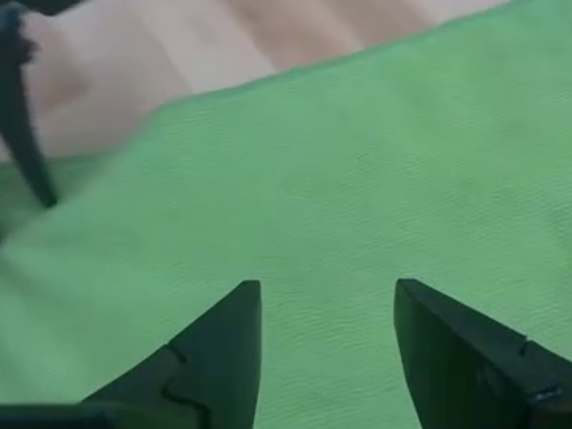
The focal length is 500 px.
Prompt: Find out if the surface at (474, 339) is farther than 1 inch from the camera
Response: Yes

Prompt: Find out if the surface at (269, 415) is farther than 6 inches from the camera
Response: Yes

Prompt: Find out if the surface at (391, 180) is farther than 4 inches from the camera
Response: Yes

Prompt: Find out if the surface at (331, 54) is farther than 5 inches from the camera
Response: Yes

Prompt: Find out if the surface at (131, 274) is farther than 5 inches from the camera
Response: Yes

